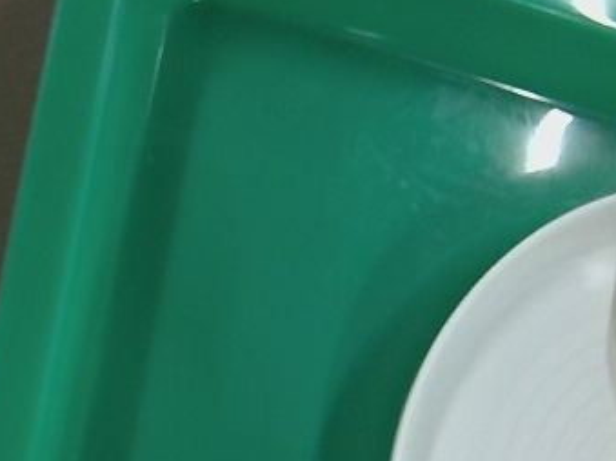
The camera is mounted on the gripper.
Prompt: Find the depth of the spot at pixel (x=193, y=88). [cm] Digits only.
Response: 23.6

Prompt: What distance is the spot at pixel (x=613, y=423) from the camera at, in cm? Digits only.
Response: 25.7

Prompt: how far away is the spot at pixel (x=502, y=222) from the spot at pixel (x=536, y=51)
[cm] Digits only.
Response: 5.1

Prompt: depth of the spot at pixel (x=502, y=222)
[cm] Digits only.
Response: 25.8

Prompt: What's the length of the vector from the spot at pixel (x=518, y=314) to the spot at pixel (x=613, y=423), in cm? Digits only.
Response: 4.8

